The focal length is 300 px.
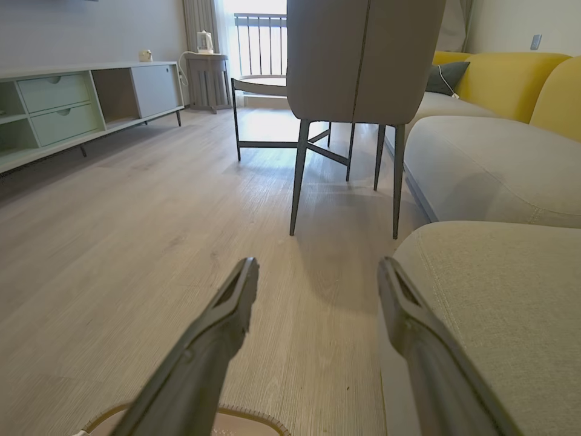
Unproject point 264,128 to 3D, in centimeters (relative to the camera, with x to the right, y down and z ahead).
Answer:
(-23.3, -82.6, 276.4)

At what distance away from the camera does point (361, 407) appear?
0.559 meters

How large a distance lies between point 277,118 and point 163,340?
9.033 feet

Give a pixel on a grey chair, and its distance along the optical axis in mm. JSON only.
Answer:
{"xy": [352, 60], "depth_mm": 800}

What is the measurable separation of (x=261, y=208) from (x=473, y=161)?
2.709ft

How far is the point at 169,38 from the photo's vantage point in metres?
3.196

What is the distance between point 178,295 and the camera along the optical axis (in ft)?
2.792

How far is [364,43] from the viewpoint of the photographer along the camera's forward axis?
767 mm

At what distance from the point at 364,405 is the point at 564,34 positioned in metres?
2.461

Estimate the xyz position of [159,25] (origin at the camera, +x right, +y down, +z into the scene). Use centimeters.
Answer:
(-128.8, -190.3, 299.8)

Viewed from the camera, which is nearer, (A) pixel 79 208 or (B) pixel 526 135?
(B) pixel 526 135

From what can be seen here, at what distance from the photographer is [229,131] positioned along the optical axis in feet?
8.602

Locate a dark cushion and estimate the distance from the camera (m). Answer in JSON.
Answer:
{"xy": [446, 75], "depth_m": 2.269}

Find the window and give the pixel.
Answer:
(258,36)

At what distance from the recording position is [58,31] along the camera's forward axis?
194.2 cm

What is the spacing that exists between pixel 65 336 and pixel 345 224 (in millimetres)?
905

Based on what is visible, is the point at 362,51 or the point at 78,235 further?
the point at 78,235

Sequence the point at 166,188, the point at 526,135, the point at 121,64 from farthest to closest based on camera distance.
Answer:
the point at 121,64, the point at 166,188, the point at 526,135

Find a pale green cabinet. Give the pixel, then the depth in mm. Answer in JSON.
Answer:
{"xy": [50, 103], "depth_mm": 1509}

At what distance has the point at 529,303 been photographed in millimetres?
298

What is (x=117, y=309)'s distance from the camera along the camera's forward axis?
0.810 m
